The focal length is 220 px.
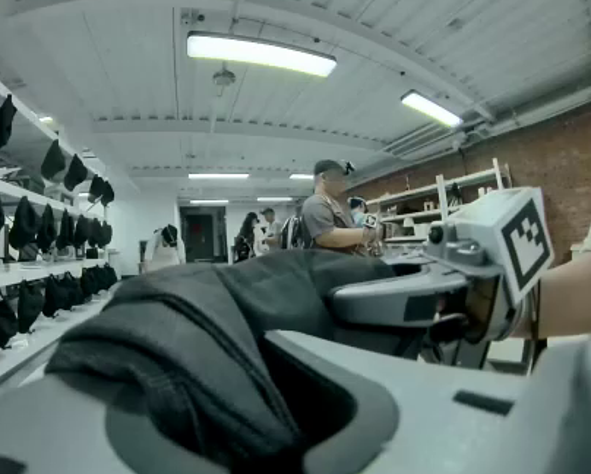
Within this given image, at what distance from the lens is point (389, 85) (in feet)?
7.833

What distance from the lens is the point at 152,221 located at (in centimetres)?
420.0

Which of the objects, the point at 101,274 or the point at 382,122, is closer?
the point at 101,274

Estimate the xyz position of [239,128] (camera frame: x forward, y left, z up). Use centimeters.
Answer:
(289.3, 77.3, 158.4)

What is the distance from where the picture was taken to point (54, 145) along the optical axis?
29.83 inches

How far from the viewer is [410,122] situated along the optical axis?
335.4cm

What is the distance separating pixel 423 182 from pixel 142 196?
5835 millimetres

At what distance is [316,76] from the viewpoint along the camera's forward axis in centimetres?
215.6

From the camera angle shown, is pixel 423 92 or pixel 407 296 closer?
pixel 407 296

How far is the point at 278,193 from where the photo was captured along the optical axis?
15.623ft

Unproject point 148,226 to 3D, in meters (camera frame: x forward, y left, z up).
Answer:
(4.154, 3.198, 0.213)

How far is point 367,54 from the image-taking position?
183.7 cm

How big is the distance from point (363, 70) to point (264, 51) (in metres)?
1.353

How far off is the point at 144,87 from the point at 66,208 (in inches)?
65.58

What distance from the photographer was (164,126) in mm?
2420

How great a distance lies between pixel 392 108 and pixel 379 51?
158.9 centimetres

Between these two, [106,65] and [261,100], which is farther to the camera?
[261,100]
